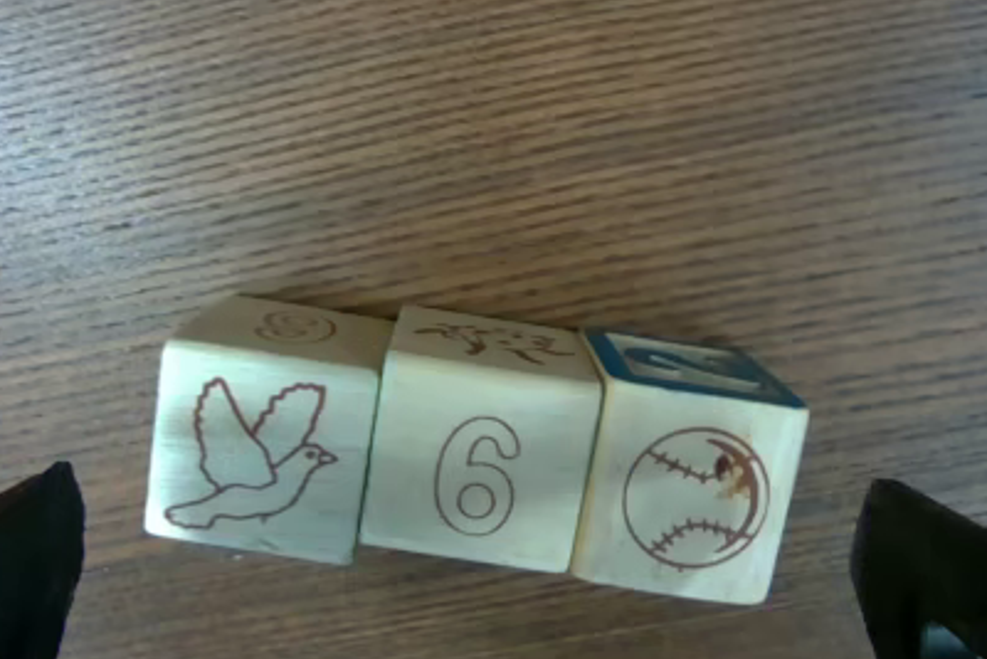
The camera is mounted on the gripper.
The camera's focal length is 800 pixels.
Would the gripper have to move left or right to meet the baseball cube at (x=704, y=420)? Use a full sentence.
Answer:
From the hand's current position, the baseball cube at (x=704, y=420) is to the right.
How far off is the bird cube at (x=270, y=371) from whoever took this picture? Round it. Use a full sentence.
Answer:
The bird cube at (x=270, y=371) sits 0.11 meters from the camera.
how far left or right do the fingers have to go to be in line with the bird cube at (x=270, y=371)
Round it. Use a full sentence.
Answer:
Compared with the fingertips, the bird cube at (x=270, y=371) sits off to the side by 0.03 meters left.
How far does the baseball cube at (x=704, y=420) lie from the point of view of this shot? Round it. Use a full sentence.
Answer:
The z-distance from the camera to the baseball cube at (x=704, y=420) is 0.11 meters.
